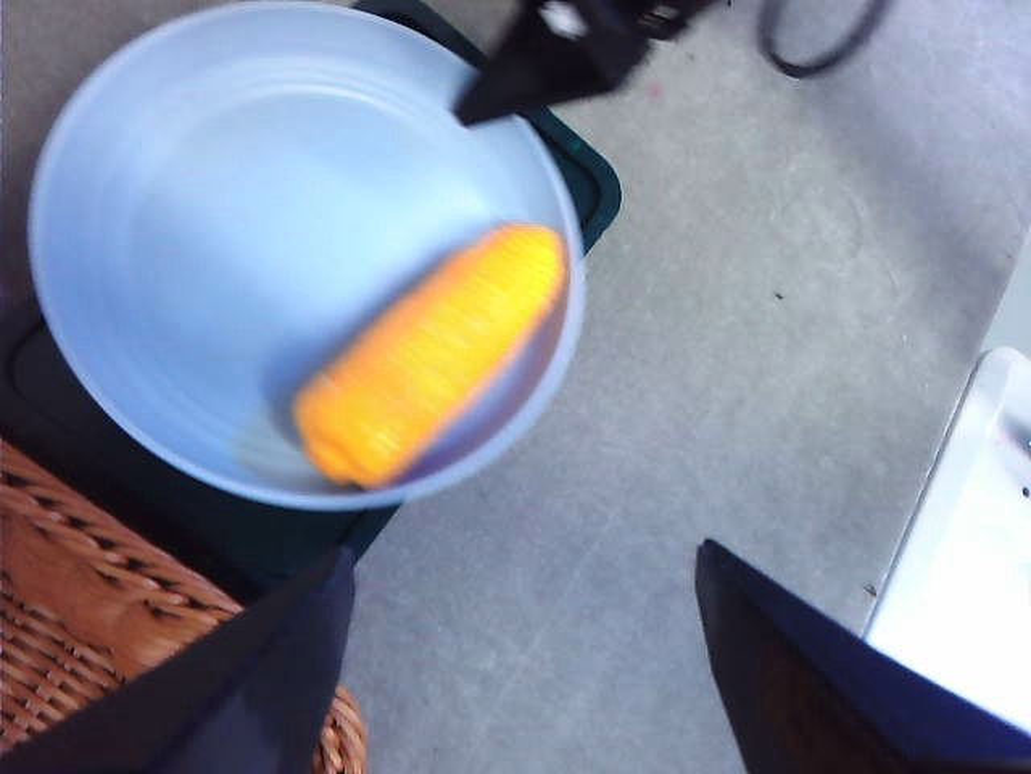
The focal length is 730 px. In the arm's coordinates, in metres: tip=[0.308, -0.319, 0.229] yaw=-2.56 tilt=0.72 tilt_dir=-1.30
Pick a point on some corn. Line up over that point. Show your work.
Corn: at (374, 410)
Spot straight below the gripper: (409, 607)
Offset right in the picture ≈ -0.021 m
Offset up in the picture ≈ 0.068 m
Picture right, in the arm's axes = (cos(yaw), sin(yaw)) = (cos(-2.56), sin(-2.56)) = (-0.836, -0.549)
Picture up, in the arm's axes = (-sin(yaw), cos(yaw)) = (0.549, -0.836)
Move = offset right · picture right + offset up · picture up = -0.021 · (-0.836, -0.549) + 0.068 · (0.549, -0.836) = (0.055, -0.045) m
Target = tip + move = (0.308, -0.319) + (0.055, -0.045) = (0.363, -0.364) m
Distance to move = √(0.055² + (-0.045)²) = 0.071 m
Lined up already (within 0.02 m)? 0.071 ≥ 0.02, so no
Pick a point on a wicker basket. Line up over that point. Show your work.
Wicker basket: at (99, 605)
Spot straight below the gripper: (409, 607)
Offset right in the picture ≈ -0.103 m
Offset up in the picture ≈ 0.000 m
Picture right, in the arm's axes = (cos(yaw), sin(yaw)) = (cos(-2.56), sin(-2.56)) = (-0.836, -0.549)
Picture up, in the arm's axes = (-sin(yaw), cos(yaw)) = (0.549, -0.836)
Move = offset right · picture right + offset up · picture up = -0.103 · (-0.836, -0.549) + 0.000 · (0.549, -0.836) = (0.086, 0.057) m
Target = tip + move = (0.308, -0.319) + (0.086, 0.057) = (0.394, -0.262) m
Distance to move = √(0.086² + 0.057²) = 0.103 m
Lined up already (within 0.02 m)? 0.103 ≥ 0.02, so no
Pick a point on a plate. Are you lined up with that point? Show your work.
Plate: at (260, 173)
Spot straight below the gripper: (409, 607)
Offset right in the picture ≈ -0.074 m
Offset up in the picture ≈ 0.178 m
Picture right, in the arm's axes = (cos(yaw), sin(yaw)) = (cos(-2.56), sin(-2.56)) = (-0.836, -0.549)
Picture up, in the arm's axes = (-sin(yaw), cos(yaw)) = (0.549, -0.836)
Move = offset right · picture right + offset up · picture up = -0.074 · (-0.836, -0.549) + 0.178 · (0.549, -0.836) = (0.160, -0.108) m
Target = tip + move = (0.308, -0.319) + (0.160, -0.108) = (0.468, -0.427) m
Distance to move = √(0.160² + (-0.108)²) = 0.193 m
Lined up (within 0.02 m)? 0.193 ≥ 0.02, so no
